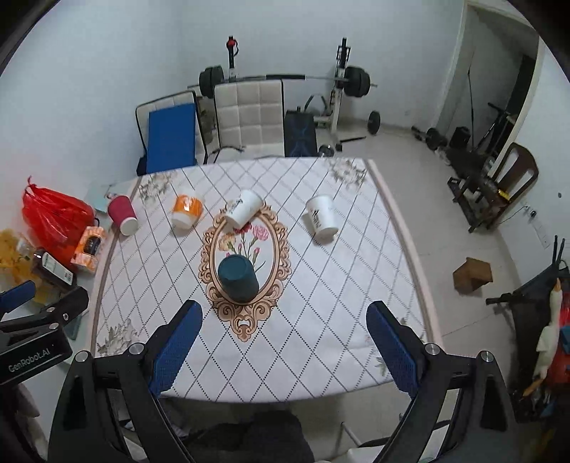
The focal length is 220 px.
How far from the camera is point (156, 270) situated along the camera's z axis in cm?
46.6

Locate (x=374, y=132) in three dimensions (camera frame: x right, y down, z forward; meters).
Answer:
(1.040, -1.239, 2.116)

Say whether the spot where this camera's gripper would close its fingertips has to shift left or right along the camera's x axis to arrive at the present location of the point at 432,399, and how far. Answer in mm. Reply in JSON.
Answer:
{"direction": "right", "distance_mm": 48}

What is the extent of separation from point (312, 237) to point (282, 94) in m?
0.916

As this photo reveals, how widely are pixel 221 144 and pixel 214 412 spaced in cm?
147.9

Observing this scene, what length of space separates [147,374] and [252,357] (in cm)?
35.2

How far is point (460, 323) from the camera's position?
3.351 feet

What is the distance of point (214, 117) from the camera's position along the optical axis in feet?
6.063

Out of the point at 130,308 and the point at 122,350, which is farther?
the point at 130,308

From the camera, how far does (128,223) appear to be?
49.0 cm

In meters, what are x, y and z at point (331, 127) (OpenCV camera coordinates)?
(0.494, -1.179, 2.014)

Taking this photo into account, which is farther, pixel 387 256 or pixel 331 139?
pixel 331 139

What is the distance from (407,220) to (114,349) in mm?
1785

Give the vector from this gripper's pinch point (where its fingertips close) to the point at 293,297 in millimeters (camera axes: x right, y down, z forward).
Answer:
(21, 77, 312)

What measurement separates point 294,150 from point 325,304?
4.811 feet

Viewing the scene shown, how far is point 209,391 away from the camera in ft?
1.078

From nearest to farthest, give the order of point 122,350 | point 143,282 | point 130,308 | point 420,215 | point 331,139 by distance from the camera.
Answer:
point 122,350
point 130,308
point 143,282
point 420,215
point 331,139

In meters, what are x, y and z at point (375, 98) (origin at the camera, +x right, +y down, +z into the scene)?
(1.029, -1.601, 1.903)

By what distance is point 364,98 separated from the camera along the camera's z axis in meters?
1.915

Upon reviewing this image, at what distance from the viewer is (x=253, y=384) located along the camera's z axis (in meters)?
0.344

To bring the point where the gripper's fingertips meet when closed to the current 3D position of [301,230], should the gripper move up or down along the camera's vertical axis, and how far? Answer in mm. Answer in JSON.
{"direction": "up", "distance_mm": 64}

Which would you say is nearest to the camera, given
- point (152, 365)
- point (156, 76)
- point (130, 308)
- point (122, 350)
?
point (152, 365)

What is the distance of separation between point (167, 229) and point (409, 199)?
1.760 meters

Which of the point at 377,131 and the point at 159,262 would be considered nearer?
the point at 159,262

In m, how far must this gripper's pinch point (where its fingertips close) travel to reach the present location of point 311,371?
0.312

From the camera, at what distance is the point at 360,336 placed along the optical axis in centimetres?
39.3

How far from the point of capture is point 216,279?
18.08 inches
